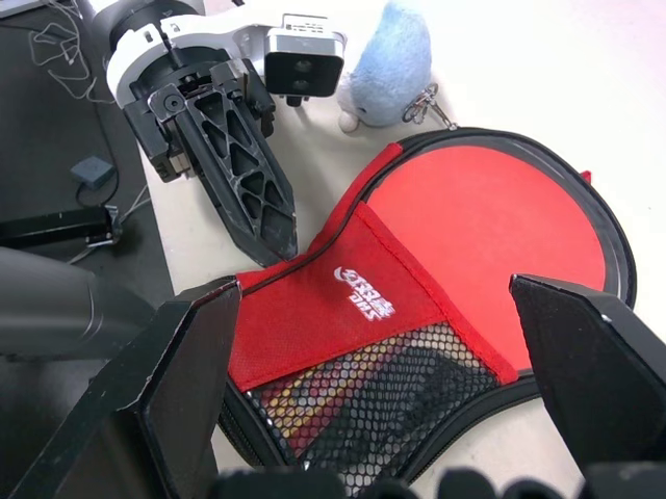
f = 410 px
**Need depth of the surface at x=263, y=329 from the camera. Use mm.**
It's about 197 mm away.

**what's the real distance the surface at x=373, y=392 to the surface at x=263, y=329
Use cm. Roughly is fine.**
The distance is about 6 cm.

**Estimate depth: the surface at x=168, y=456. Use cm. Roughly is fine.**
That's 6 cm.

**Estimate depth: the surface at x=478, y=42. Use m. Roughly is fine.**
Depth: 0.38 m.

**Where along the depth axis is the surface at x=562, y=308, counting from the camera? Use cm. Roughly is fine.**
8 cm or so.

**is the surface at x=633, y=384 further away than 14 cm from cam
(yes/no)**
No.

